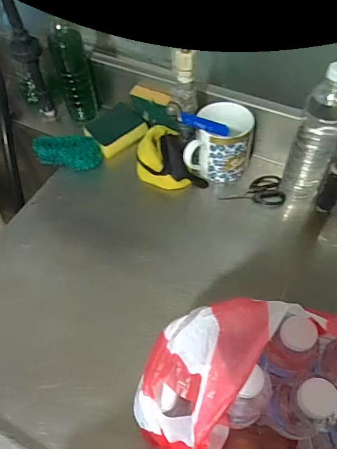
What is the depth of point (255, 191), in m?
0.644
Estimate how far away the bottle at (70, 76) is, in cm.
71.7
